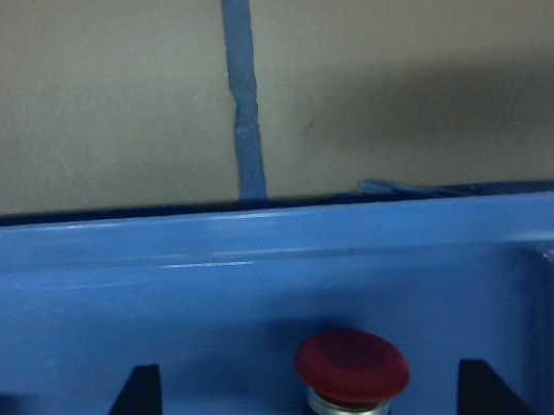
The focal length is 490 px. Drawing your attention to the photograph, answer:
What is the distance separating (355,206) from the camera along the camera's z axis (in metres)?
0.14

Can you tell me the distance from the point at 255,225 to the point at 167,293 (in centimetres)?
5.3

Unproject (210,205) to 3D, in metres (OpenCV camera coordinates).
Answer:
(-0.024, -0.001, 0.175)

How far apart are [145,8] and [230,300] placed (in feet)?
0.35

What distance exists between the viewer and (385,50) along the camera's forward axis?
162 mm

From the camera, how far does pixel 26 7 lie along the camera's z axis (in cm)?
16.9

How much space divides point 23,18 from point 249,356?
14.7 centimetres

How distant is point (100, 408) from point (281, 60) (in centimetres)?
14.9

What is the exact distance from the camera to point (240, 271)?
0.17 m

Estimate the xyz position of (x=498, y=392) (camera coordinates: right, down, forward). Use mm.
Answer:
(57, 47, 126)

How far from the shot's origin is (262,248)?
14.9cm

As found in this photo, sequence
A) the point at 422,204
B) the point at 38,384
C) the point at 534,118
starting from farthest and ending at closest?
the point at 38,384 → the point at 534,118 → the point at 422,204

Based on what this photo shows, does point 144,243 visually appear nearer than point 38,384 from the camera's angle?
Yes

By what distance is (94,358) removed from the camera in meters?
0.18

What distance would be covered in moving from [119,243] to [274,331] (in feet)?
0.21

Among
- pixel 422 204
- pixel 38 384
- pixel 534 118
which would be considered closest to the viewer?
pixel 422 204

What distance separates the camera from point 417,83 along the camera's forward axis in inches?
6.42

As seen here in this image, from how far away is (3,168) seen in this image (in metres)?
0.18

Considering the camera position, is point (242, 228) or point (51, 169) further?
point (51, 169)

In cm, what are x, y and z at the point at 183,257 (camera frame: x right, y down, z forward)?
(-3.0, 1.6, 15.5)

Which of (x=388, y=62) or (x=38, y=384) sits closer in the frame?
(x=388, y=62)

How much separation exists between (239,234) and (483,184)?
0.09 meters

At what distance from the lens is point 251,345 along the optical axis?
17.9cm
